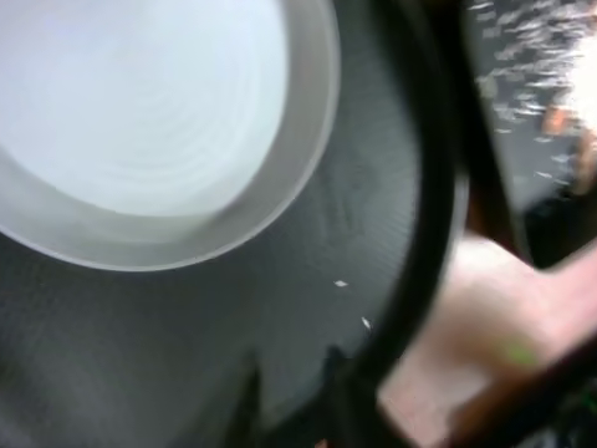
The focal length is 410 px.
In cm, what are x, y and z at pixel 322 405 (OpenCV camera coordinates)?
(1.7, 12.5, 27.8)

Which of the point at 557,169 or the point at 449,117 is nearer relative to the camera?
the point at 449,117

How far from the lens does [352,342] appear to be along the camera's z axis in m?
0.272

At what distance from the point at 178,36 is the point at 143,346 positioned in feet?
0.547

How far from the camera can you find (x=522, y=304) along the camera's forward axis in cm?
31.7

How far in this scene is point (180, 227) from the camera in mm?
210

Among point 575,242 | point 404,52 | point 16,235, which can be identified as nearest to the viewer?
point 16,235

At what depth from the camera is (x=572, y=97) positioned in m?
0.276

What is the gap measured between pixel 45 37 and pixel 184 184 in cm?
8.8

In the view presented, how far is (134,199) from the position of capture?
0.670ft

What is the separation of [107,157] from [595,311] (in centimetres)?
39.4

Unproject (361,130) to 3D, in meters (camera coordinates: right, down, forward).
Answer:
(0.036, -0.055, 0.235)

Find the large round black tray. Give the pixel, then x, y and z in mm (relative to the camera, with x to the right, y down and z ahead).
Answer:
(269, 299), at (-18, 46, 245)

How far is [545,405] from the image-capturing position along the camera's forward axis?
34.5cm

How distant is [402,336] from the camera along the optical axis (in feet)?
0.879

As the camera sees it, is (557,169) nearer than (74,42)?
No

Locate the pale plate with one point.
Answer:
(121, 112)

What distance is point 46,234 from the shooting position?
0.601ft

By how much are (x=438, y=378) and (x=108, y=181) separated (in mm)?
270
